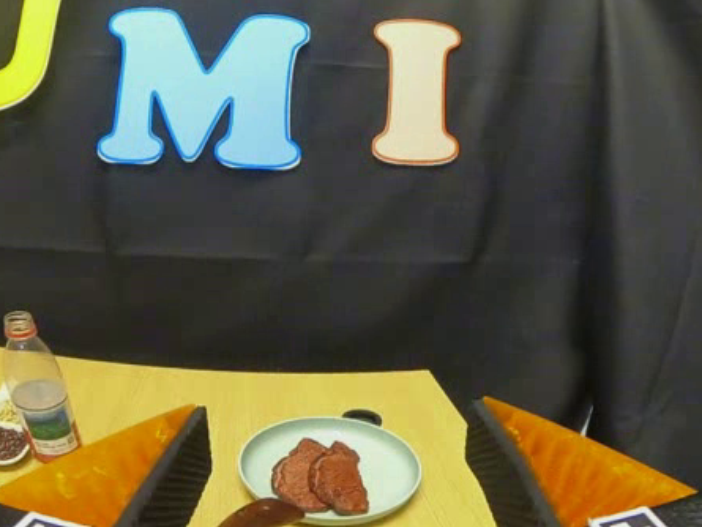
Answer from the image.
In the depth comparison of point (x=459, y=461) and point (x=33, y=245), the closer one is point (x=459, y=461).
In camera coordinates, point (x=103, y=223) has a depth of 825 mm.
The distance from the camera to point (x=295, y=401) is 706 mm.
A string stretched from point (x=459, y=461) to point (x=611, y=218) would measure 527 mm.
The distance between the lens and point (x=158, y=101) is 797 mm.
From the look of it, point (x=404, y=111) is 891 mm from the camera.
The camera depth at point (x=611, y=218) is 794 mm.
